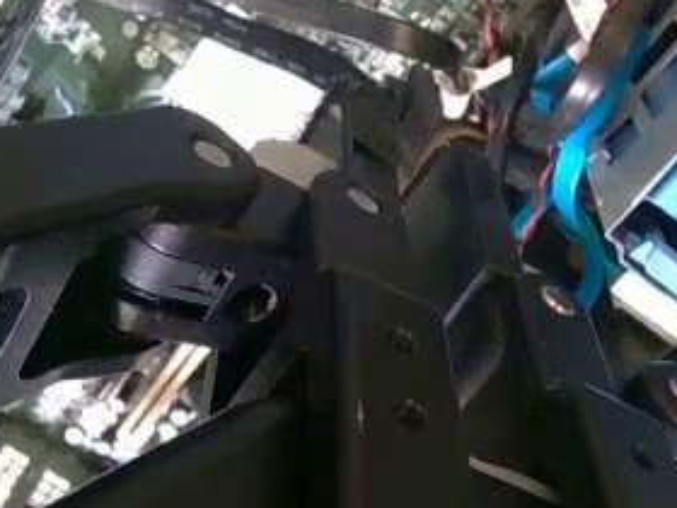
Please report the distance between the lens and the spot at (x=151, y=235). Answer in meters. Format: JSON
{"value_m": 0.099}
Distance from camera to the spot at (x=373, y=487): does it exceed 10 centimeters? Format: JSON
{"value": false}
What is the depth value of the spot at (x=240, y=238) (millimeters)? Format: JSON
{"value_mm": 109}
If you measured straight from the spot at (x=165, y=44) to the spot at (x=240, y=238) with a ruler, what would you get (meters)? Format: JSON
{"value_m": 0.243}
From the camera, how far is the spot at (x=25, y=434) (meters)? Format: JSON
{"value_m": 0.416}
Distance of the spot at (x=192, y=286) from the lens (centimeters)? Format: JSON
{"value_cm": 10.4}
